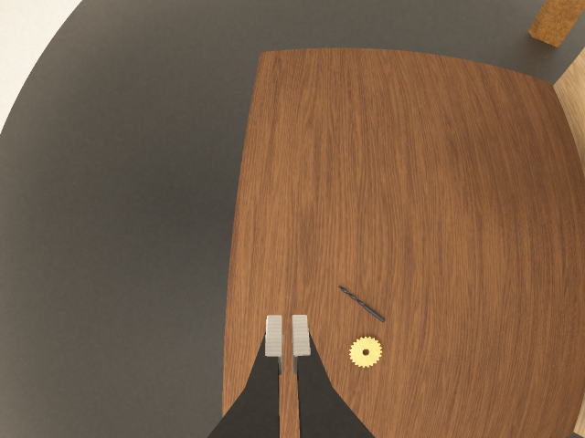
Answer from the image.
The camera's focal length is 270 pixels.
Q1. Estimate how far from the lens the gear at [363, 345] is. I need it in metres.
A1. 0.32m.

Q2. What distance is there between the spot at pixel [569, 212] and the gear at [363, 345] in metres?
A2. 0.45m.

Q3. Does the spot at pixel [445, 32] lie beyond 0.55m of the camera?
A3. Yes.

